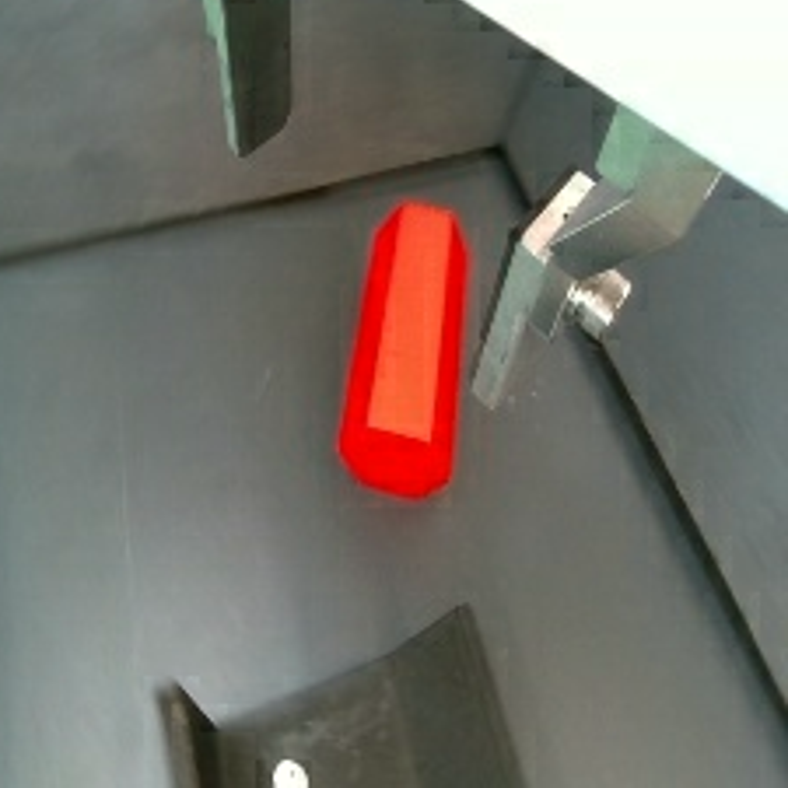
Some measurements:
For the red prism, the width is 1.9 inches.
